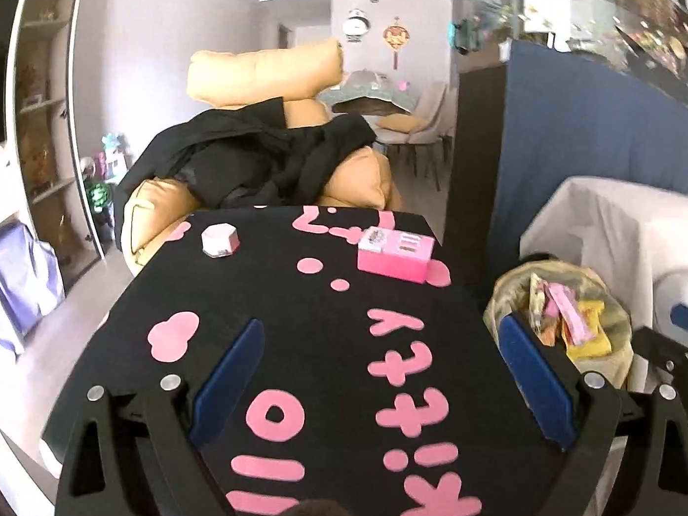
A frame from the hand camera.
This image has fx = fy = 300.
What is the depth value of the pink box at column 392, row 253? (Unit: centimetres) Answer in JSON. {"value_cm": 44.5}
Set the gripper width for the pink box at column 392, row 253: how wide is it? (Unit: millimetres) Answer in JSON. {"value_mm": 73}
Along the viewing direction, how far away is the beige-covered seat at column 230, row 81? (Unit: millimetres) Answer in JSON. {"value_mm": 948}
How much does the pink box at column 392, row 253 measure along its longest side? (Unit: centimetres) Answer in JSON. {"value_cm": 10.7}
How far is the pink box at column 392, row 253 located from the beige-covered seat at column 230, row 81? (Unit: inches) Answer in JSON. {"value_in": 39.0}
